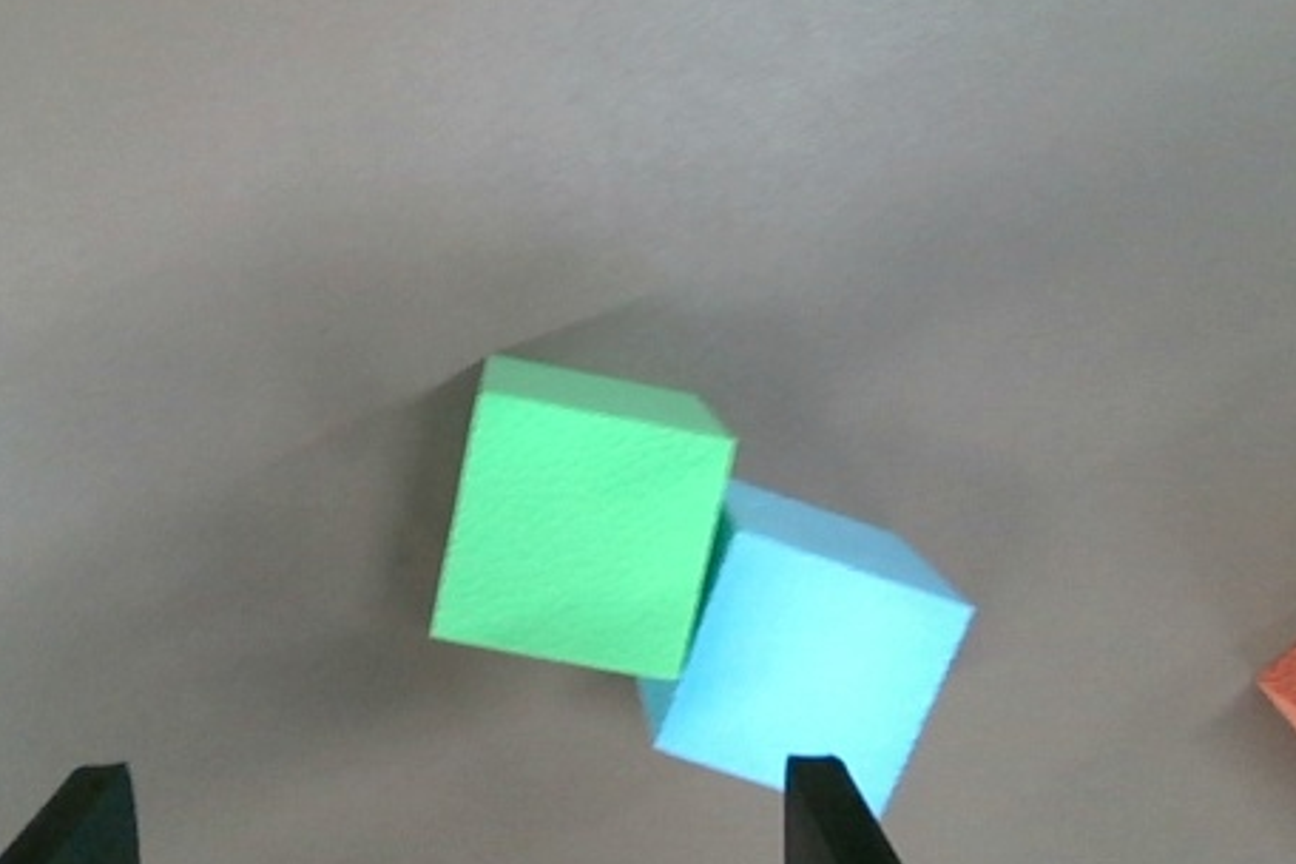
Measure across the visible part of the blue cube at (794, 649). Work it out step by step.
True size ~ 6.1 cm
Opposite edges: (703, 609), (929, 710)
Apparent size = sqrt((929 - 703)**2 + (710 - 609)**2) = 248 px
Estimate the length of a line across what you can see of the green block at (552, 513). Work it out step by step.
True size ~ 5.9 cm
Opposite edges: (460, 495), (711, 545)
Apparent size = sqrt((711 - 460)**2 + (545 - 495)**2) = 256 px
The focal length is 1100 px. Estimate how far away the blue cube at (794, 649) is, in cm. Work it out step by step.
Depth = focal length * true size / apparent size = 1100 * 6.1 / 248 = 27.1 cm
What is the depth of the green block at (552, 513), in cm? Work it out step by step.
Depth = focal length * true size / apparent size = 1100 * 5.9 / 256 = 25.4 cm
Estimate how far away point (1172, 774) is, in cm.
32.9
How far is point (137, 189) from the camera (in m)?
0.30
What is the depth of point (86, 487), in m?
0.31
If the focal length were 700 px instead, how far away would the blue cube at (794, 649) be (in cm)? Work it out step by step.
Depth = focal length * true size / apparent size = 700 * 6.1 / 248 = 17.2 cm
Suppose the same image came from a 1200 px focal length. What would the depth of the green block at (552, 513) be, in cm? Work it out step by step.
Depth = focal length * true size / apparent size = 1200 * 5.9 / 256 = 27.7 cm
